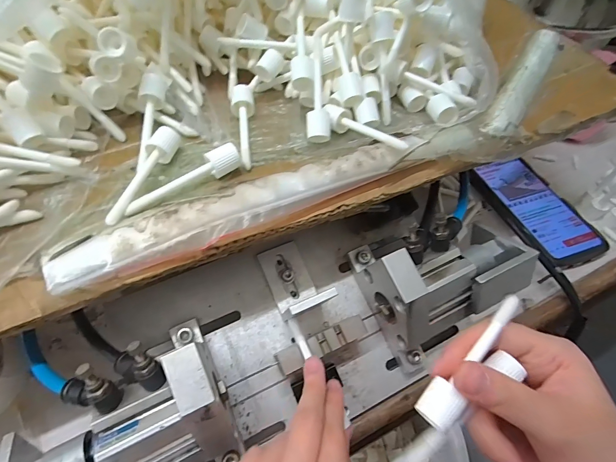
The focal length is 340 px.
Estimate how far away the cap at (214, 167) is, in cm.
22.9
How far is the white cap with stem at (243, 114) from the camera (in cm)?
26.9
